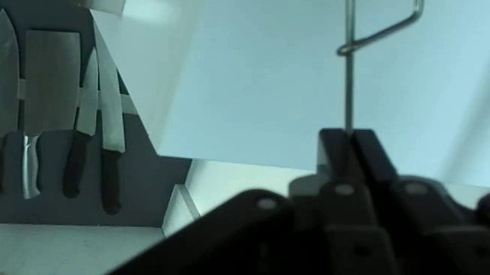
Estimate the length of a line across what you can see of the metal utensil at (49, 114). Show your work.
True size ≈ 7.5 cm
Opposite edges: (24, 114), (74, 115)
Size in the image = √((74 - 24)² + (115 - 114)²) = 50 px
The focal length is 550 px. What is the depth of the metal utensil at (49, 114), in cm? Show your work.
Depth = focal length × true size / size in the image = 550 × 7.5 / 50 = 82.5 cm
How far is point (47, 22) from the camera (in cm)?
81.9
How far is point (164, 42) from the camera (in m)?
0.279
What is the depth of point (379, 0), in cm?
26.8
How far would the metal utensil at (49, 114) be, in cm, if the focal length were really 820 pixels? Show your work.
Depth = focal length × true size / size in the image = 820 × 7.5 / 50 = 123.0 cm
